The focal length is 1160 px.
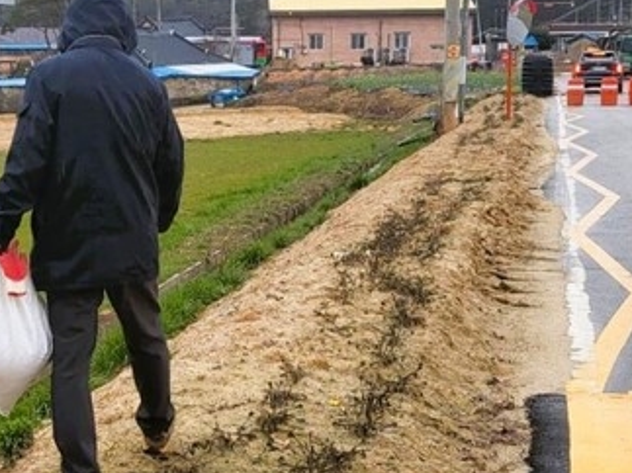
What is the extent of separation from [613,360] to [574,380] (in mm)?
522

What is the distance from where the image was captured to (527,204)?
530 inches

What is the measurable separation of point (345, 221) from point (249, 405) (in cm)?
687

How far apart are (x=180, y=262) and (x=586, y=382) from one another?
6811 mm

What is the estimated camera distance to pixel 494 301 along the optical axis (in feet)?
28.3

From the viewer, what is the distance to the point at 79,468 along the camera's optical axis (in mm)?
4347

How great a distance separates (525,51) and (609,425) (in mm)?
42594

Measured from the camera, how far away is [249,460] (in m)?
4.99

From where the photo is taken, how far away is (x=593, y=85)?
138ft

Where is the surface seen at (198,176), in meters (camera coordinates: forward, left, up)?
(23.50, 2.39, 1.21)

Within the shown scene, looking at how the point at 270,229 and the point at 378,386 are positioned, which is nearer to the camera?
the point at 378,386

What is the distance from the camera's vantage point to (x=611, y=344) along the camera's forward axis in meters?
7.44

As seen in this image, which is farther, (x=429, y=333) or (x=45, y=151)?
(x=429, y=333)

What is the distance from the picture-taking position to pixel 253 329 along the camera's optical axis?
720cm

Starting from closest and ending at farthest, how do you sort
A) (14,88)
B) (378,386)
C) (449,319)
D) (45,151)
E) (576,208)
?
(45,151), (378,386), (449,319), (576,208), (14,88)

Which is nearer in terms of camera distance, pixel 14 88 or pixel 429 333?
pixel 429 333

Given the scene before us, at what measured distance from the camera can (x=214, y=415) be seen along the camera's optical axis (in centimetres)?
560

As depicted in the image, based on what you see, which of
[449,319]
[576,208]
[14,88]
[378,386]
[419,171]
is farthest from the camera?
[14,88]

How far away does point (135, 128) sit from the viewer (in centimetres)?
435

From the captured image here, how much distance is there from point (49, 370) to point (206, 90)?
6371 centimetres

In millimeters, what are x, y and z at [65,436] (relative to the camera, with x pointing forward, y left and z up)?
(4347, 940, -752)

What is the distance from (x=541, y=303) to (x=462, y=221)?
8.57 feet

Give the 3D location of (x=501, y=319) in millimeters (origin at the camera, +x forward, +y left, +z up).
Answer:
(8170, -1298, -581)
